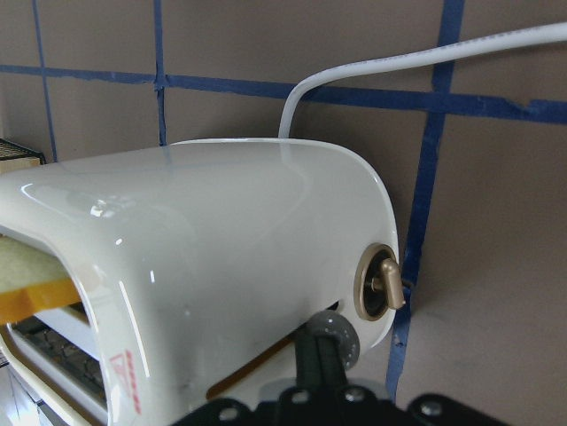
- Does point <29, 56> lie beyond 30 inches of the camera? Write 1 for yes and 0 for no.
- 0
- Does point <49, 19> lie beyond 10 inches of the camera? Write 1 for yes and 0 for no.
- 1
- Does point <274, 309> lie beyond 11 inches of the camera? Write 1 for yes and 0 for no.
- 0
